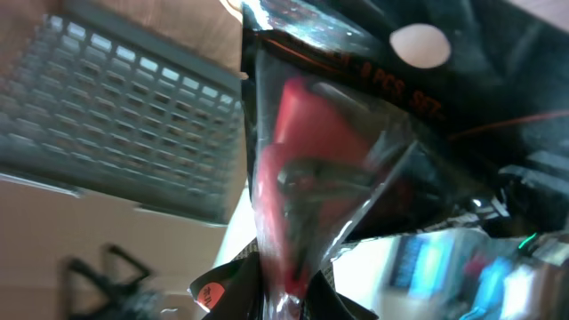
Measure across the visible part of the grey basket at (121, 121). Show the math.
Real size ≈ 26.8 cm
Opposite edges: (104, 192), (144, 31)
Apparent size = sqrt((144 - 104)^2 + (192 - 31)^2) = 166 px
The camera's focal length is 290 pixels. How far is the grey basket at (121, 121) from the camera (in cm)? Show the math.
Depth = focal length * real size / apparent size = 290 * 26.8 / 166 = 46.8 cm
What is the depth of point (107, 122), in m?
0.441
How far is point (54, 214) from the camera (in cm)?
67.5
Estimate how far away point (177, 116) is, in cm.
49.2
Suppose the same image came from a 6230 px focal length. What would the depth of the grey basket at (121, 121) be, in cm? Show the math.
Depth = focal length * real size / apparent size = 6230 * 26.8 / 166 = 1005.8 cm
